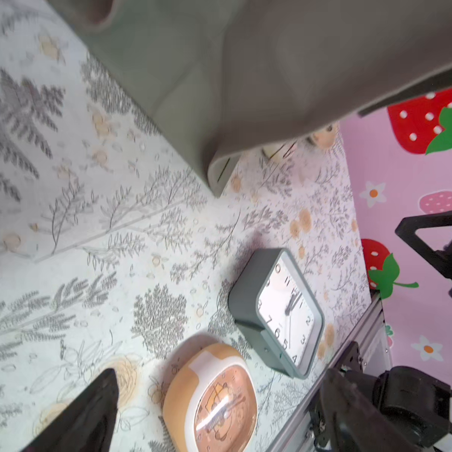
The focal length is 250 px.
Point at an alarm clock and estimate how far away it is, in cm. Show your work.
Pixel: (275, 311)
Edge pixels: (249, 260), (307, 374)
Size in pixels = √((307 − 249)² + (374 − 260)²) = 128 px
Real size ≈ 15.5 cm
Distance from the camera = focal length × real size / size in pixels = 250 × 15.5 / 128 = 30.3 cm
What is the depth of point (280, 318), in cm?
31.0
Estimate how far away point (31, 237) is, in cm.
17.3
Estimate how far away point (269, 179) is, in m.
0.36
